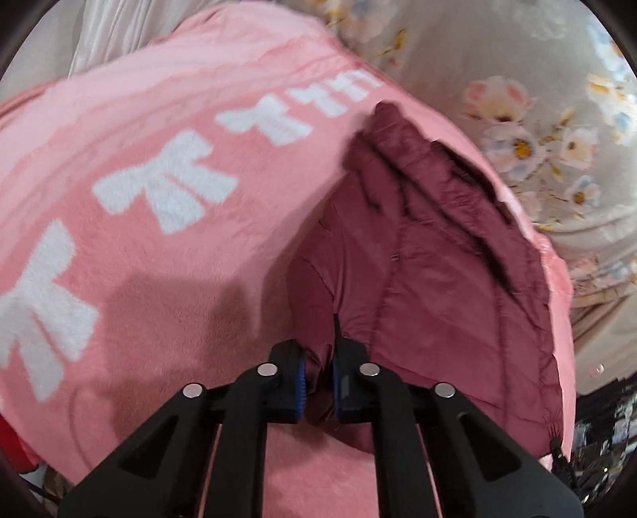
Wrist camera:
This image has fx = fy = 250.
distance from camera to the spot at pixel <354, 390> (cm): 7.0
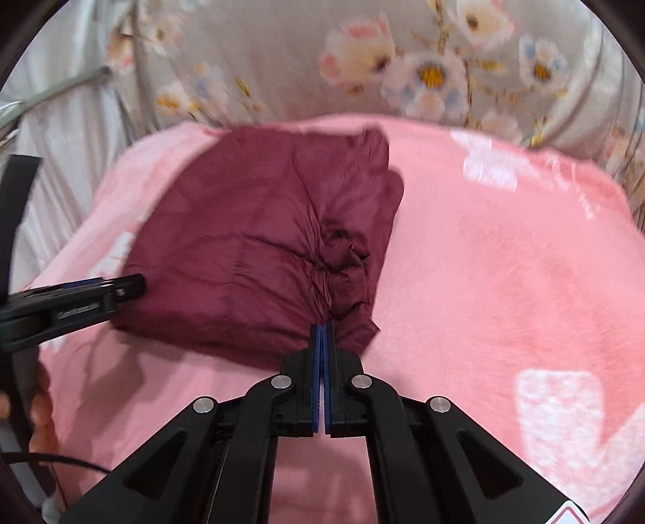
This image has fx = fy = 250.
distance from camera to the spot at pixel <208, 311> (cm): 13.8
